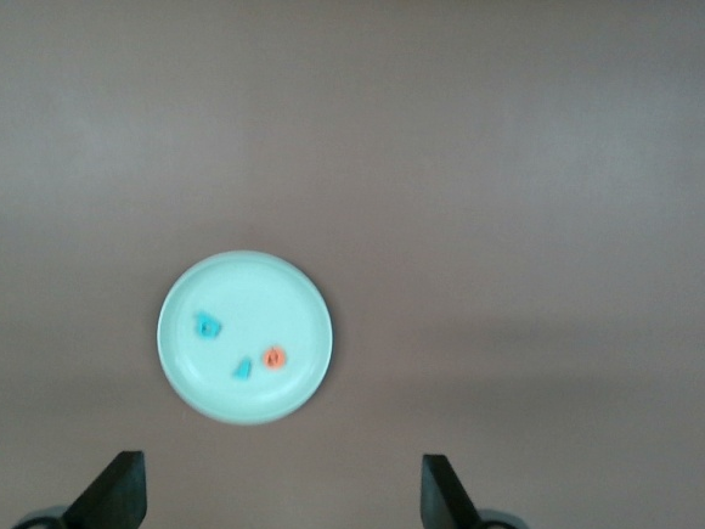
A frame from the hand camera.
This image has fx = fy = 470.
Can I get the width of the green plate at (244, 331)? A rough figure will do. 8 inches
